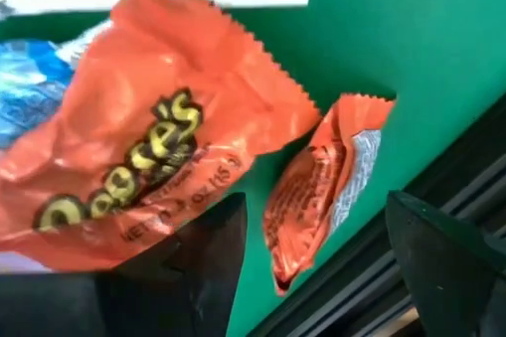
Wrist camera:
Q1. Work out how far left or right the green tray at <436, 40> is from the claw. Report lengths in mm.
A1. Something like 33 mm to the right.

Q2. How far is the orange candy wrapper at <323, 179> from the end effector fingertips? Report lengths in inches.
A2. Roughly 0.9 in.

